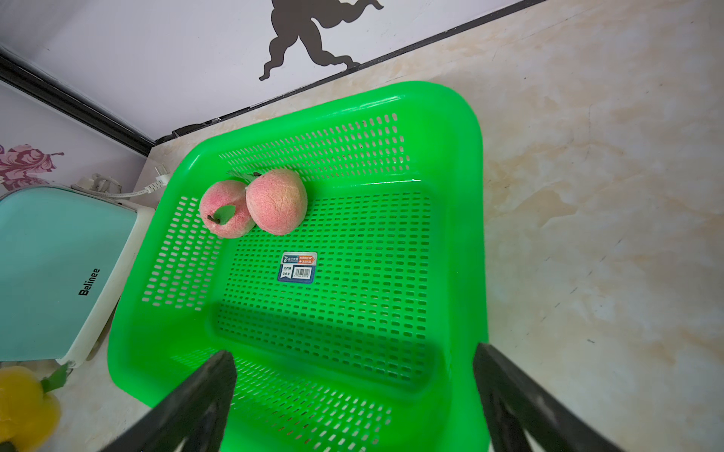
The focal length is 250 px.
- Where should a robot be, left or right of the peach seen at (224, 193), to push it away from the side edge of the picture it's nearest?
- Left.
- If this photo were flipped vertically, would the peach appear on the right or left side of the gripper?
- Left.
